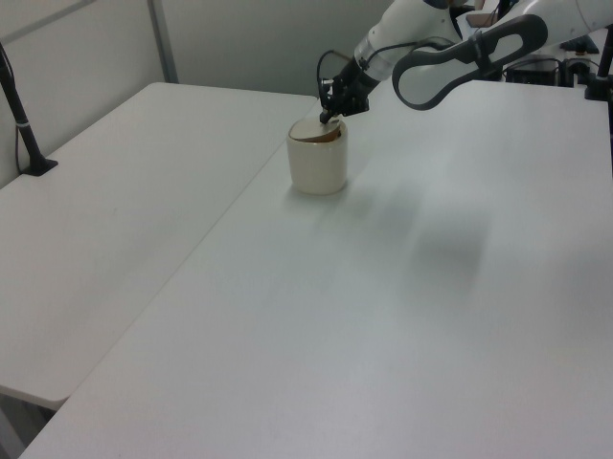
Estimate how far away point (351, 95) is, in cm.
119.7
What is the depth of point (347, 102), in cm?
120.8
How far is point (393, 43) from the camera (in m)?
1.051
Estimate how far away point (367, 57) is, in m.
1.092
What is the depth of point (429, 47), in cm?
100.6
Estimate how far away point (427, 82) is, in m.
0.973
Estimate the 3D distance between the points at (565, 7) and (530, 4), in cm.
5.1
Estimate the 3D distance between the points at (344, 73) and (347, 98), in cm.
6.7
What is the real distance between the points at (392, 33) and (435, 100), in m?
0.152
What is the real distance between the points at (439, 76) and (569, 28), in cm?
20.4
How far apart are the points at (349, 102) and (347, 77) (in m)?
0.071
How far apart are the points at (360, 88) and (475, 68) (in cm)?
26.5
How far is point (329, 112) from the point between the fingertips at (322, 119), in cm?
3.7
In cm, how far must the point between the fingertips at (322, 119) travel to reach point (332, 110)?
4.6
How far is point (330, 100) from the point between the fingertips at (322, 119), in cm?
5.2
